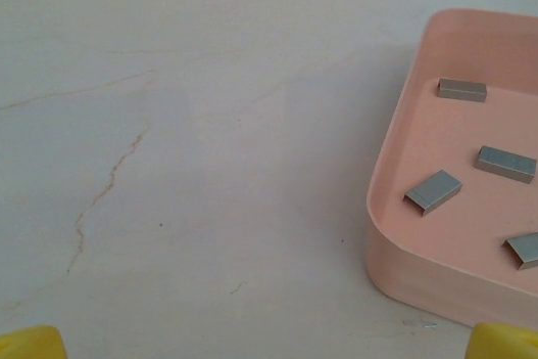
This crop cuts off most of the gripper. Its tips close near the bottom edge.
estimated depth of the salmon-pink rounded tray near <459, 252>:
0.17 m
hand lateral shift for the salmon-pink rounded tray near <459, 252>:
Right by 0.09 m
